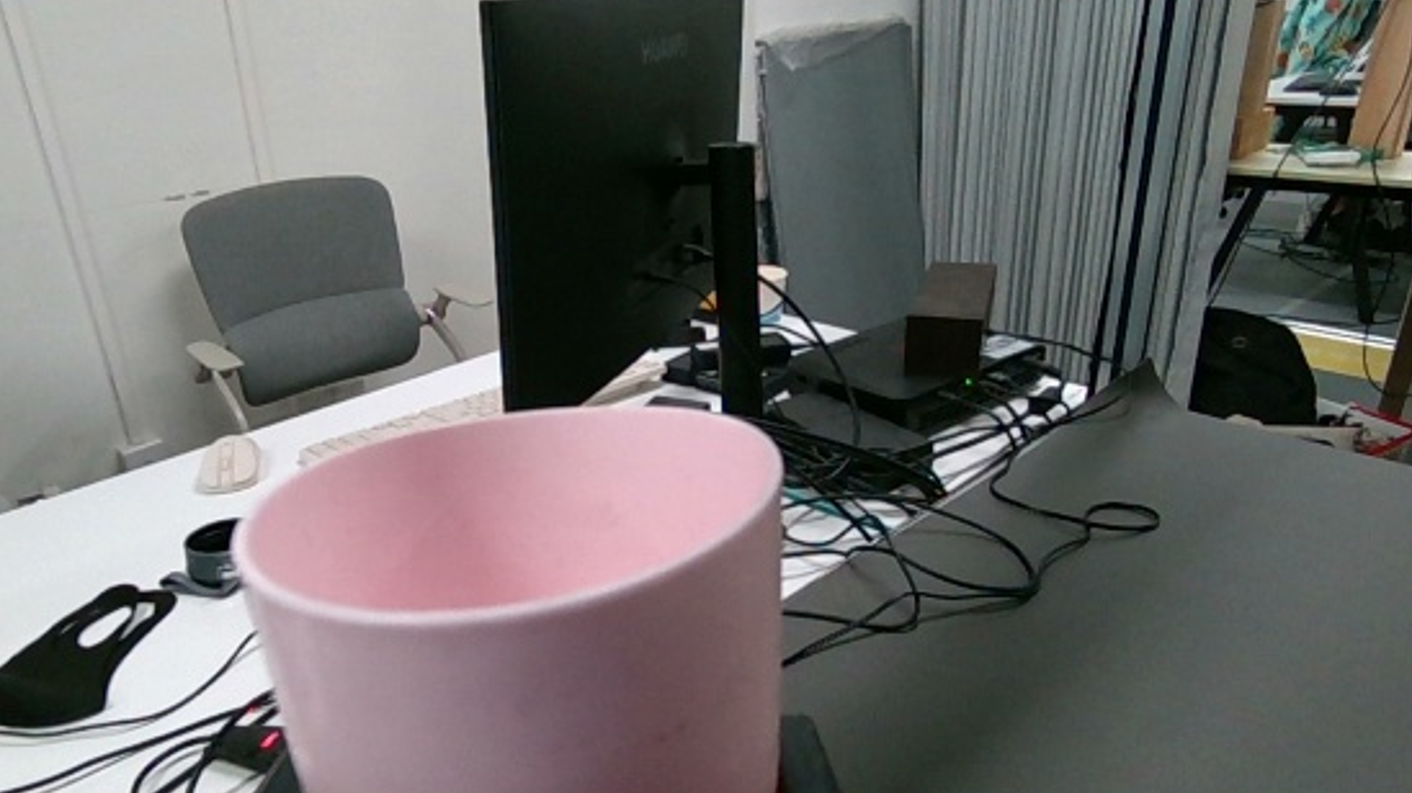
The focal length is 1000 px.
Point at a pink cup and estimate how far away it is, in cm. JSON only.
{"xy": [519, 611], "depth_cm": 9.2}
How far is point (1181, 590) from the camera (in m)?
0.78
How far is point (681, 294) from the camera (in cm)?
99.7
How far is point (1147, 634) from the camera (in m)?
0.73
